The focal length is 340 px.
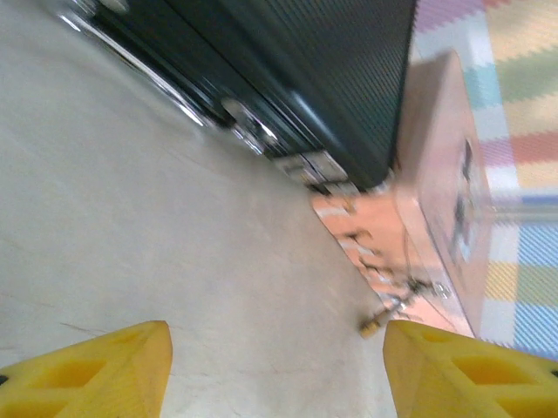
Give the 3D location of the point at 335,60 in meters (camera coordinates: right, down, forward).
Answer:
(0.032, -0.077, 0.176)

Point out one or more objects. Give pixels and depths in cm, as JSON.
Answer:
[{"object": "white table", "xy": [131, 218], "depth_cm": 16.5}, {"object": "small brass-yellow padlock", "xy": [371, 327], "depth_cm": 32.4}, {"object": "pink rectangular tin", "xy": [436, 174], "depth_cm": 25.1}]

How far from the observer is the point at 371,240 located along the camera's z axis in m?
0.28

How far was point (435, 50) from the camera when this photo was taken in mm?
498

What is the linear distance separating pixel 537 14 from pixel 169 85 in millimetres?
489

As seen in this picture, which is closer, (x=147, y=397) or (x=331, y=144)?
(x=147, y=397)

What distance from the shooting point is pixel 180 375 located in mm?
186

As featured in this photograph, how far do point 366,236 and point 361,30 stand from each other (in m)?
0.15

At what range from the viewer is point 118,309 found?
0.16 metres

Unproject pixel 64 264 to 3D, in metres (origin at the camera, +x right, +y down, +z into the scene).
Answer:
(-0.088, 0.023, 0.143)

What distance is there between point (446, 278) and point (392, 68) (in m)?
0.17

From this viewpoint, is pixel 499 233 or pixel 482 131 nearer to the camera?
pixel 482 131

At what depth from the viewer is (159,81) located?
0.16 metres

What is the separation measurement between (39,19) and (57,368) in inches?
5.42

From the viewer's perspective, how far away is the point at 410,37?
260 millimetres

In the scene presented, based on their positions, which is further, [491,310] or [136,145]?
[491,310]

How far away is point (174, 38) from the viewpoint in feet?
0.45

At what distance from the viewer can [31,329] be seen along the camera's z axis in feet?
0.44
